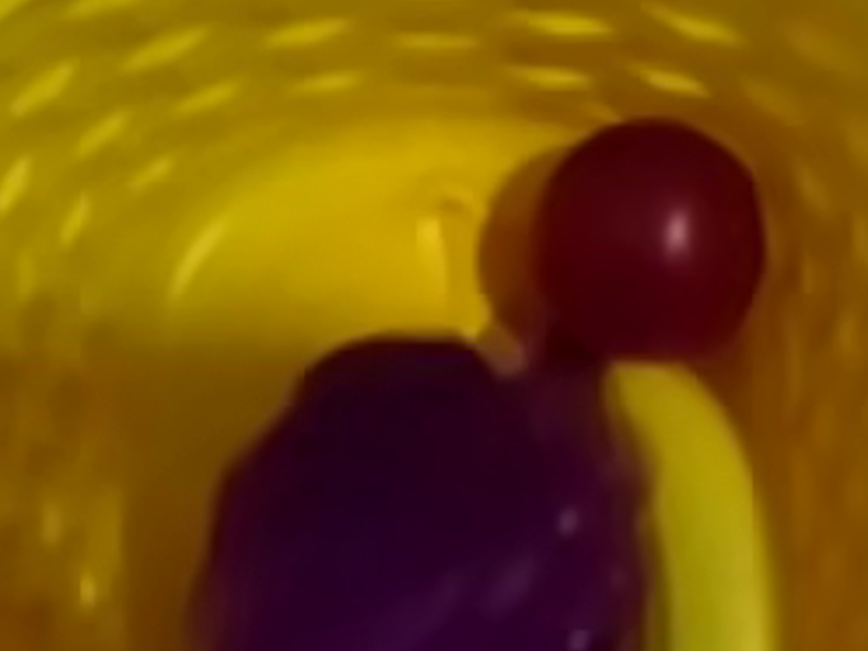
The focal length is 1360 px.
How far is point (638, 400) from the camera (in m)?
0.274
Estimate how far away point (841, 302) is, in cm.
24.5
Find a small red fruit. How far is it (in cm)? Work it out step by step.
Position in the image: (649, 253)
Opposite edges: (651, 120), (651, 355)
Span in the image = 355 - 120 = 235 px
Physical span ~ 4.7 cm
Depth = focal length * physical span / span in the image = 1360 * 4.7 / 235 = 27.2 cm
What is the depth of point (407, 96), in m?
0.289
